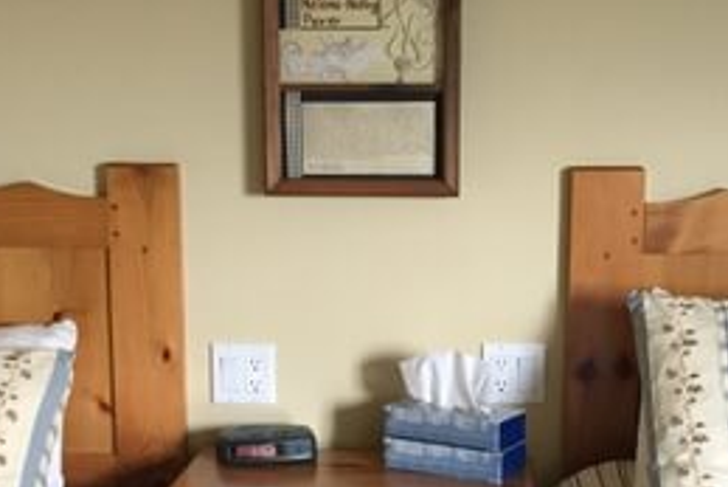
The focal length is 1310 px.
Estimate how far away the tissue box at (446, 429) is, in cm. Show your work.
Edges: (382, 421), (526, 432)
Actual size ≈ 23.8 cm
Size in pixels = √((526 - 382)² + (432 - 421)²) = 144 px
Depth = focal length · actual size / size in pixels = 1310 · 23.8 / 144 = 216.5 cm
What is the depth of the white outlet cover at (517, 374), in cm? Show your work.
Edges: (481, 364), (545, 364)
Actual size ≈ 11.1 cm
Size in pixels = 545 - 481 = 64 px
Depth = focal length · actual size / size in pixels = 1310 · 11.1 / 64 = 227.2 cm
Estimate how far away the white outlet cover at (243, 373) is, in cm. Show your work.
Edges: (210, 373), (276, 373)
Actual size ≈ 11.7 cm
Size in pixels = 276 - 210 = 66 px
Depth = focal length · actual size / size in pixels = 1310 · 11.7 / 66 = 232.2 cm
